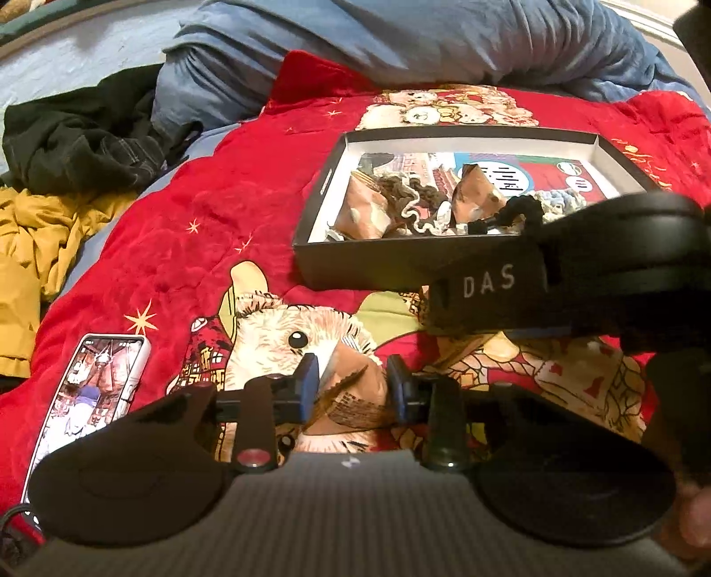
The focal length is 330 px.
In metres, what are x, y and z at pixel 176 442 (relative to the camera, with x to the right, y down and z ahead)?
(-0.039, 0.036, 0.060)

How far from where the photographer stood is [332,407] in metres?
0.13

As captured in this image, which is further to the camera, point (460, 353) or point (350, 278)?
point (350, 278)

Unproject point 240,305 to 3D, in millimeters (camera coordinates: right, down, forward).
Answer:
(-78, 16, 223)

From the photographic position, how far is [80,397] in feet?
0.53

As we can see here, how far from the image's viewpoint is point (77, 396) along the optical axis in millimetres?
162

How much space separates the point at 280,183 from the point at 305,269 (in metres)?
0.17

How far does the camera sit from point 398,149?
1.161 feet

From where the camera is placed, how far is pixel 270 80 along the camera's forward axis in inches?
21.89

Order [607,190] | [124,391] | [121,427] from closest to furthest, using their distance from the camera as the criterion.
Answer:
[121,427], [124,391], [607,190]

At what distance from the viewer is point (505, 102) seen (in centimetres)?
49.8

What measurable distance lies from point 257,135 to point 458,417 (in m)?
0.52

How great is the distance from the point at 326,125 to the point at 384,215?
1.035ft

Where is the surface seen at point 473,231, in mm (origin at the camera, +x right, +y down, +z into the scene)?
(78, -33, 203)

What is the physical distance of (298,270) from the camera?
0.24 meters

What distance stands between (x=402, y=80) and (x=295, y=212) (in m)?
0.48

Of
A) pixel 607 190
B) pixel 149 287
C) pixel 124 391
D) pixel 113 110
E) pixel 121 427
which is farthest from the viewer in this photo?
pixel 113 110

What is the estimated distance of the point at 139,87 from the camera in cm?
52.1

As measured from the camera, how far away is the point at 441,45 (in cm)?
49.4

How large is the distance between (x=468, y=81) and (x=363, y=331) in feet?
2.10

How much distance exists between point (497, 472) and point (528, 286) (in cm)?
3.9

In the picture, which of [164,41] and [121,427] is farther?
[164,41]
